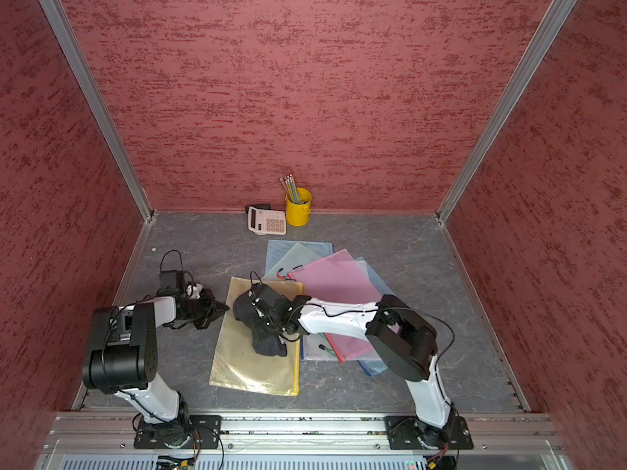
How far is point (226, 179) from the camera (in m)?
1.135
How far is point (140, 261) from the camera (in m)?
1.098
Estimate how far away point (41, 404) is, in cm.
72.2
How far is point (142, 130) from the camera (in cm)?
98.8
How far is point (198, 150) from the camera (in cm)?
104.2
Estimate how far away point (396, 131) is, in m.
0.985
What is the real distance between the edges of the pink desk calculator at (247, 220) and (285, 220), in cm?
15.0
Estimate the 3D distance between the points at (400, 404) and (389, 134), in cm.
78.9
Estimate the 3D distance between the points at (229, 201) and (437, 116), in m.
0.773
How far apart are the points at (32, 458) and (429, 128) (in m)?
1.370
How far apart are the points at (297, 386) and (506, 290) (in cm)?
68.0
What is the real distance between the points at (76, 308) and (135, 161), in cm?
52.0
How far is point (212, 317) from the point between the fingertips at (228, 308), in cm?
8.3
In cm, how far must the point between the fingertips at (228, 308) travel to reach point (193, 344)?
14.1
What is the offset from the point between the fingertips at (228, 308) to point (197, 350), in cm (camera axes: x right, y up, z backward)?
-7.9, -10.9, 5.8
